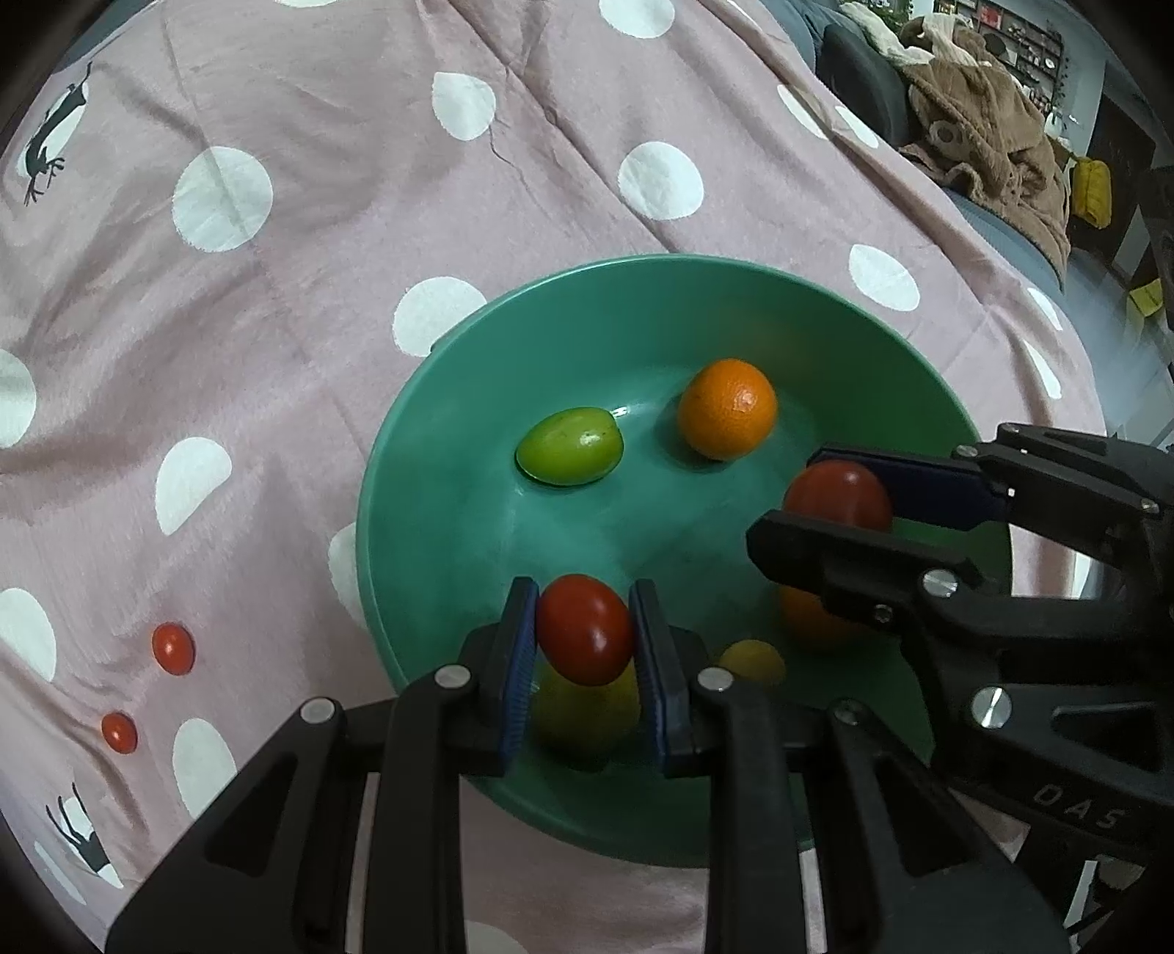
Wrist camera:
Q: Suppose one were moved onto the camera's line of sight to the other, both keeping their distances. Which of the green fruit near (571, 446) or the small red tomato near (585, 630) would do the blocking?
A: the small red tomato
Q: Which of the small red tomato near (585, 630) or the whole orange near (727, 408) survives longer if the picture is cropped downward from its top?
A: the small red tomato
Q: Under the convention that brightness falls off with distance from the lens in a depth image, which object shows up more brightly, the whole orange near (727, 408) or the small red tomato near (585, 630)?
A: the small red tomato
